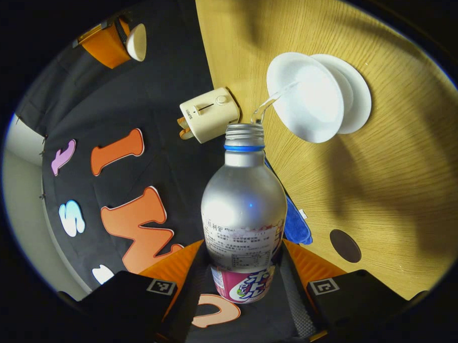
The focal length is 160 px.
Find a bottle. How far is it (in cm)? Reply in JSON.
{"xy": [244, 196], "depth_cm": 8.6}
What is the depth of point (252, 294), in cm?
10.4
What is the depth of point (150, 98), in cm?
48.1
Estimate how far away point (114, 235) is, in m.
0.378
